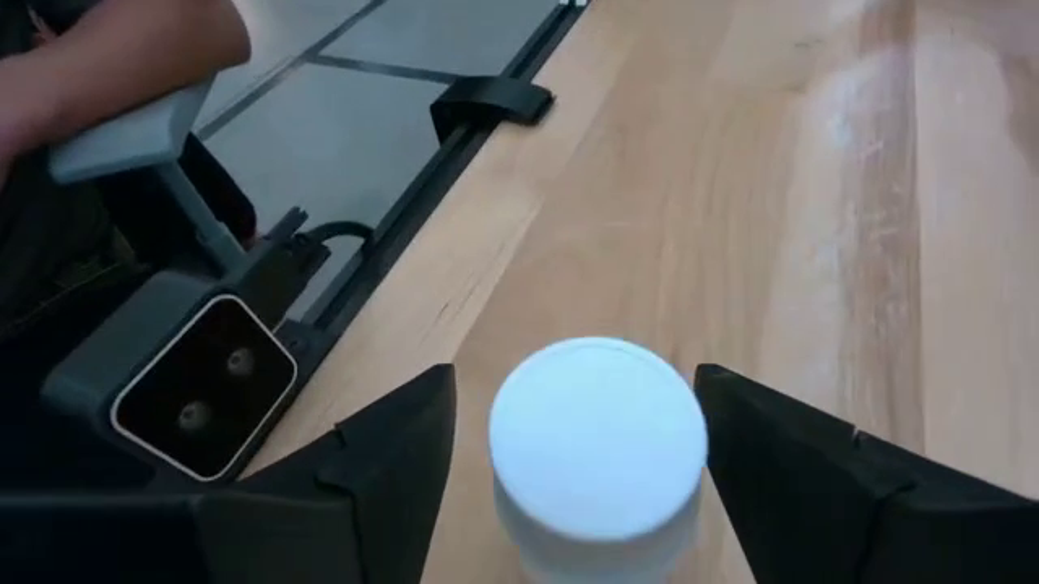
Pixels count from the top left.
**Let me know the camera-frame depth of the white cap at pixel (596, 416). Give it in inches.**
3 in

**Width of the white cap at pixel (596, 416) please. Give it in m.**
0.03 m

